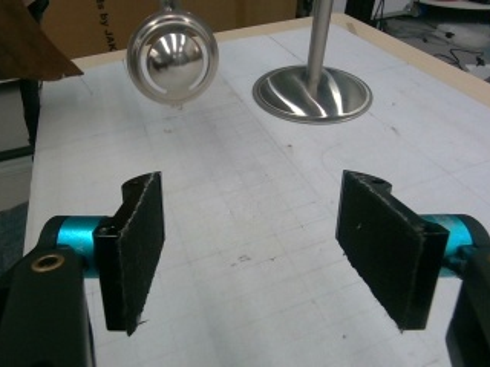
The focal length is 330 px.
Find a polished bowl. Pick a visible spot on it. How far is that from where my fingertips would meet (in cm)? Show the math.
Where the fingertips would meet: at (243, 202), depth ≈ 11.2 cm
Polished bowl: at (173, 57), depth ≈ 24.7 cm
Ahead = object depth - fingertip depth = 24.7 - 11.2 = 13.5 cm
Right of the fingertips ≈ -4.1 cm
Down from the fingertips ≈ -10.0 cm
Total distance = sqrt(ahead^2 + right^2 + down^2) = sqrt(13.5^2 + (-4.1)^2 + (-10.0)^2) = 17.3 cm
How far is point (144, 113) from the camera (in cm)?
41.0
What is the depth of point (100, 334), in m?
0.215
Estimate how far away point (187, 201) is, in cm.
29.7
